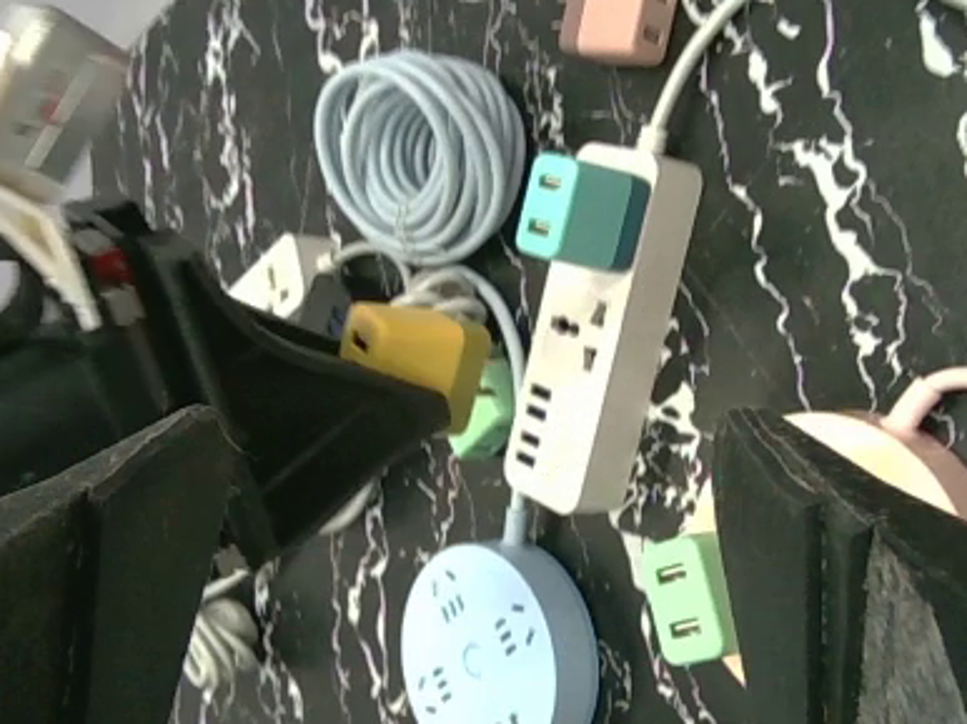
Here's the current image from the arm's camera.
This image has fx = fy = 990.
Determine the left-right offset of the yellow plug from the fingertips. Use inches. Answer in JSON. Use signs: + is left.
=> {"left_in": 0.8}
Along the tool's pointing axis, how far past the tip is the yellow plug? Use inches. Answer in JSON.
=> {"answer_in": 4.5}
